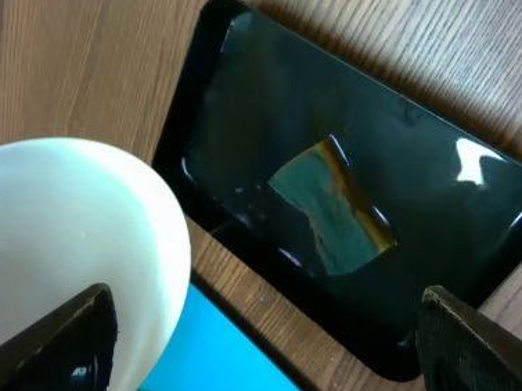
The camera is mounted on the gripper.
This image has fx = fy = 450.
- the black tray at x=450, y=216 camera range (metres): 0.306
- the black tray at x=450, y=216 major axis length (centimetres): 27.4
